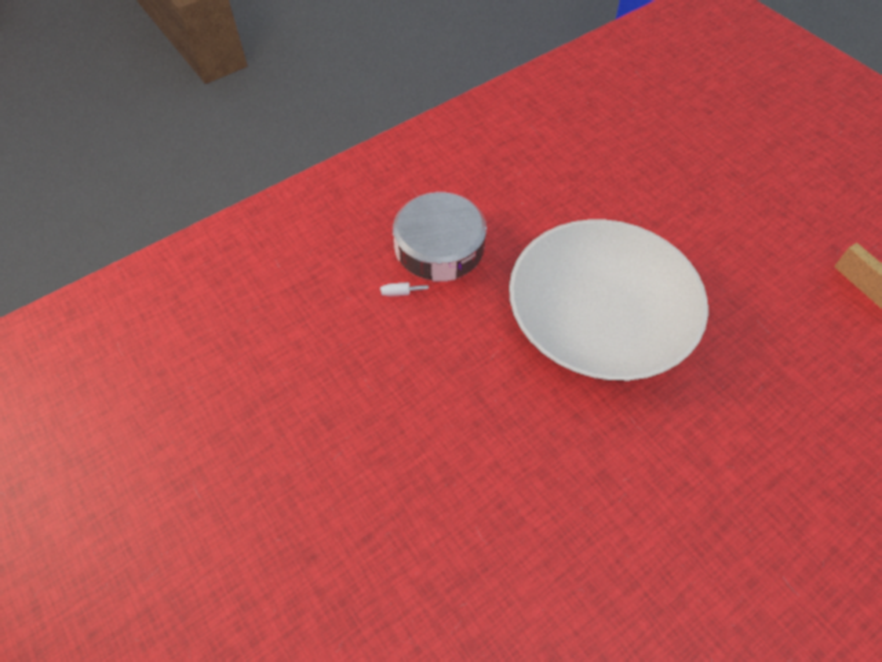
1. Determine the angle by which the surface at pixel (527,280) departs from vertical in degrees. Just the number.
42
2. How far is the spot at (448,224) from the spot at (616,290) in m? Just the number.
0.164
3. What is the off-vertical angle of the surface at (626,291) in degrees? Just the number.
89
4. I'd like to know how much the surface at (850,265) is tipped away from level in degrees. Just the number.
90
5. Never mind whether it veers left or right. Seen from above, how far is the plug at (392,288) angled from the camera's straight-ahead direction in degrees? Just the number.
85
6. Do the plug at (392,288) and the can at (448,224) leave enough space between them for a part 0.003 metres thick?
yes
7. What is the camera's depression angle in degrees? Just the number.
57
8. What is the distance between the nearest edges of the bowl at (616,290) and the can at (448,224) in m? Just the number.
0.039
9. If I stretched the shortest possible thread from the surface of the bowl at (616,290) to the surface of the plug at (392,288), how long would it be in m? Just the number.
0.079
